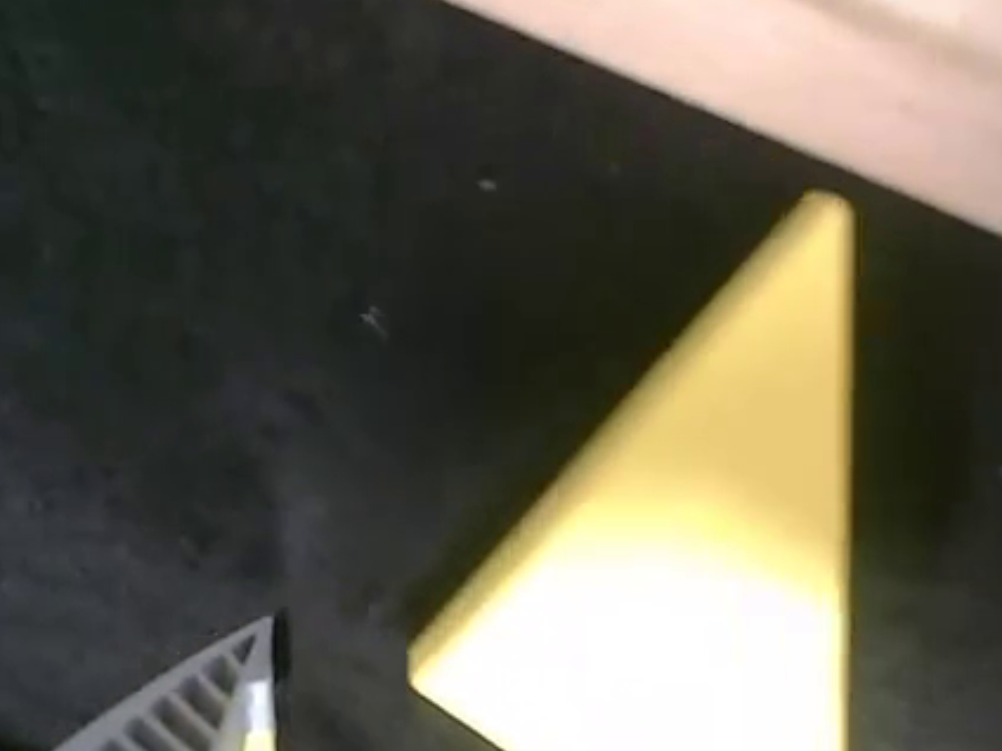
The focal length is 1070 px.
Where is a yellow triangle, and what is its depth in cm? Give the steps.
Location: (691, 504)
Edges: (472, 576), (848, 581)
Span in pixels = √((848 − 472)² + (581 − 576)²) = 376 px
True span ≈ 4.1 cm
Distance from the camera = focal length × true span / span in pixels = 1070 × 4.1 / 376 = 11.7 cm
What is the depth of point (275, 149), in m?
0.107
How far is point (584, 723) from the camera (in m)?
0.128
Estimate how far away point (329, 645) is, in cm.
13.1
